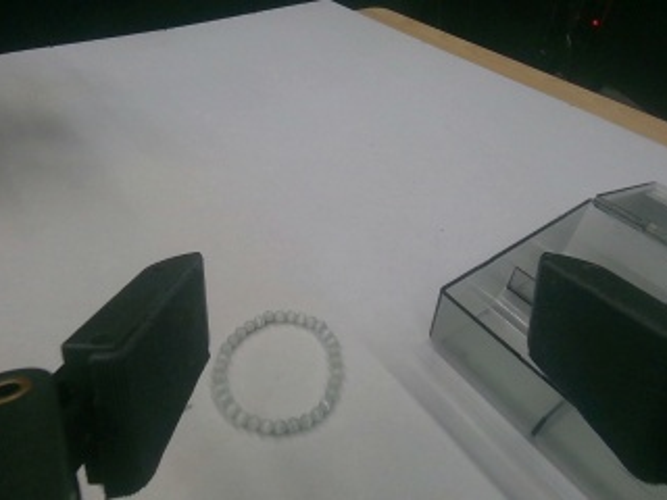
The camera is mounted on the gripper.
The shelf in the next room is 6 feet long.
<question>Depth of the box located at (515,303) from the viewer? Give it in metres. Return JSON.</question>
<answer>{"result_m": 0.243}</answer>
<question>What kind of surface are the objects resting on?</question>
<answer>A flat white surface</answer>
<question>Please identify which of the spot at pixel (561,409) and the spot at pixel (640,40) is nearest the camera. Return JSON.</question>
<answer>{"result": "spot at pixel (561,409)"}</answer>
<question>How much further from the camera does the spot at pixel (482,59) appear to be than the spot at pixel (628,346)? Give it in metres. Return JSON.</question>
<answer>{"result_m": 0.483}</answer>
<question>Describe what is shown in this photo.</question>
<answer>Two dark gripper fingers reach in from the left and right over a white surface. A pale beaded ring that looks like a bracelet lies between them, and a clear plastic box sits on the right. A strip of tan edge and a dark background can be seen at the top.</answer>
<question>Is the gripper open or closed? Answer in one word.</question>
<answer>Open</answer>
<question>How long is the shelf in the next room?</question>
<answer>6 feet</answer>
